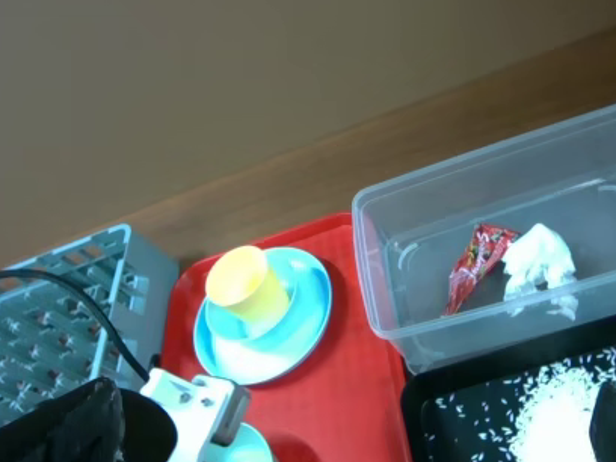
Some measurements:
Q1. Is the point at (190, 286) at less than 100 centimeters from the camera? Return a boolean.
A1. true

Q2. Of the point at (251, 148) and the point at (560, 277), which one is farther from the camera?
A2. the point at (251, 148)

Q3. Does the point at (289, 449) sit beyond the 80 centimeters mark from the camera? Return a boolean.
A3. false

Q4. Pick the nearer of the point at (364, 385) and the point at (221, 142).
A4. the point at (364, 385)

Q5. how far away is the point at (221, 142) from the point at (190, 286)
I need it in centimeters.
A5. 24.0 centimeters

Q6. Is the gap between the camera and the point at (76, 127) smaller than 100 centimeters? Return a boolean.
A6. true

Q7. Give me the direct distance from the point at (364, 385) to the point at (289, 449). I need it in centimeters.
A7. 9.9 centimeters

